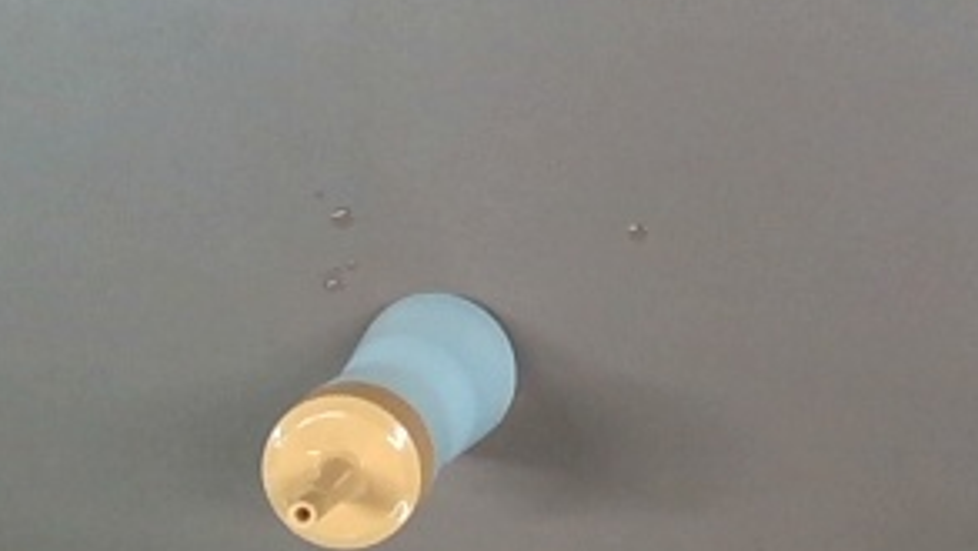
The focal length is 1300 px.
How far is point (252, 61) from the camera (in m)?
0.565
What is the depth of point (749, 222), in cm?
56.9
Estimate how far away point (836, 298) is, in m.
0.573
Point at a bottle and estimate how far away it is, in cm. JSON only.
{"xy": [425, 385], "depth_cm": 47.1}
